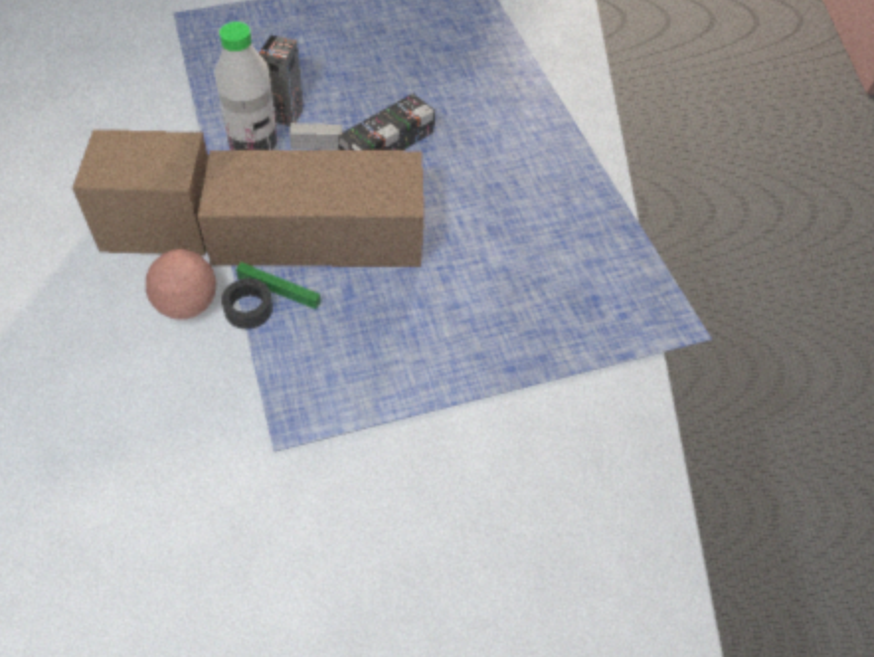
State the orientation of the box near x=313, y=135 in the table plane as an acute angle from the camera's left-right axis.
~1°
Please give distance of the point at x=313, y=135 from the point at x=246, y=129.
~0.08 metres
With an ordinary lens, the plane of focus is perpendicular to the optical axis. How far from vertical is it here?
~56°
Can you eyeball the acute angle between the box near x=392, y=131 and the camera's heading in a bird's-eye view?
~43°
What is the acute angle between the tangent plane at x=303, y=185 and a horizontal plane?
~0°
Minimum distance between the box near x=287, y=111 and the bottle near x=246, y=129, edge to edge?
~0.02 metres
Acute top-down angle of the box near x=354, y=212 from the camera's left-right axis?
~2°
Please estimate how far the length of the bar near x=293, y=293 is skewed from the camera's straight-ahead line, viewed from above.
~71°
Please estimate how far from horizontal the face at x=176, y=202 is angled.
~90°
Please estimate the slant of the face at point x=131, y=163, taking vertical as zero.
~90°
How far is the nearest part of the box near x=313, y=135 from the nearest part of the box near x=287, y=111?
~0.02 metres
